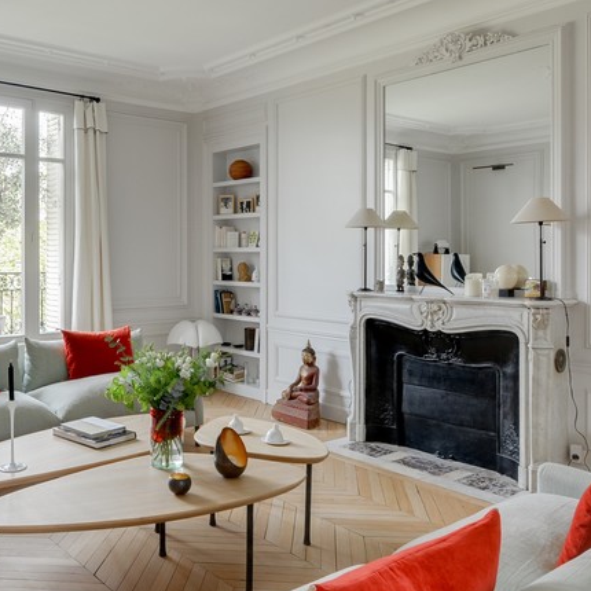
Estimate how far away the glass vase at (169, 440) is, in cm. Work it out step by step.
Edges: (168, 411), (166, 471)
Real span ≈ 25.5 cm
Span in the image = √((168 - 166)² + (471 - 411)²) = 60 px
Focal length ≈ 650 px
Distance from the camera = focal length · real span / span in the image = 650 · 25.5 / 60 = 276.2 cm
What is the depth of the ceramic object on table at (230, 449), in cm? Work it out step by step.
Edges: (227, 426), (232, 479)
Real span ≈ 22.0 cm
Span in the image = √((232 - 227)² + (479 - 426)²) = 53 px
Distance from the camera = focal length · real span / span in the image = 650 · 22.0 / 53 = 269.8 cm
